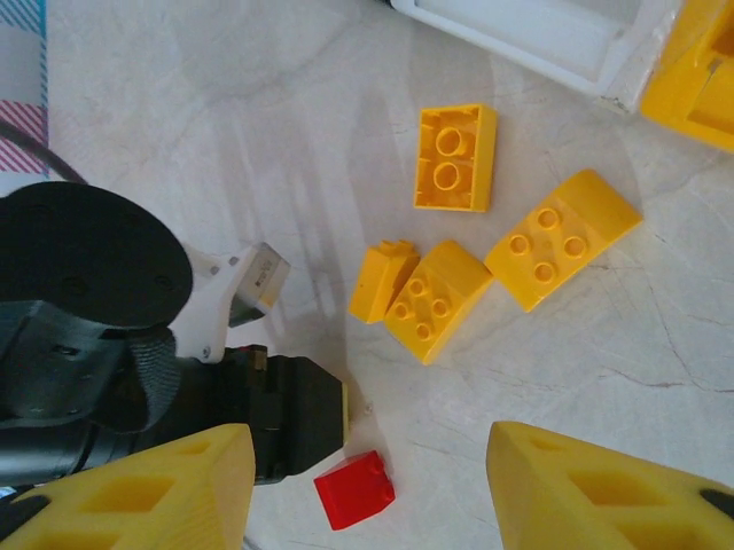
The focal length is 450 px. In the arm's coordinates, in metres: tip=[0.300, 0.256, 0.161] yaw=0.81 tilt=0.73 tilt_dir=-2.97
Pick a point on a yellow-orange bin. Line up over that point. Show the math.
Yellow-orange bin: at (700, 69)
Where the gripper would land: (550, 336)
Gap right in the image ~ 0.054 m
Gap up in the image ~ 0.093 m
Image right, in the arm's axes = (cos(yaw), sin(yaw)) = (cos(0.81), sin(0.81)) = (0.689, 0.724)
Image up, in the arm's axes = (-sin(yaw), cos(yaw)) = (-0.724, 0.689)
Move = gap right * image right + gap up * image up = 0.054 * (0.689, 0.724) + 0.093 * (-0.724, 0.689) = (-0.030, 0.103) m
New position = tip + move = (0.300, 0.256) + (-0.030, 0.103) = (0.270, 0.359) m
Distance to move = sqrt((-0.030)**2 + 0.103**2) = 0.107 m
Lined up to begin with (within 0.02 m)? 0.107 >= 0.02, so no
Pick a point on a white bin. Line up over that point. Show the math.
White bin: at (539, 34)
Where the gripper would land: (550, 336)
Gap right in the image ~ 0.005 m (measured in the arm's xy plane; from this camera angle, the point appears left of the landing spot)
Gap up in the image ~ 0.121 m
Image right, in the arm's axes = (cos(yaw), sin(yaw)) = (cos(0.81), sin(0.81)) = (0.689, 0.724)
Image up, in the arm's axes = (-sin(yaw), cos(yaw)) = (-0.724, 0.689)
Move = gap right * image right + gap up * image up = 0.005 * (0.689, 0.724) + 0.121 * (-0.724, 0.689) = (-0.084, 0.087) m
New position = tip + move = (0.300, 0.256) + (-0.084, 0.087) = (0.216, 0.343) m
Distance to move = sqrt((-0.084)**2 + 0.087**2) = 0.121 m
Lined up to begin with (within 0.02 m)? 0.121 >= 0.02, so no
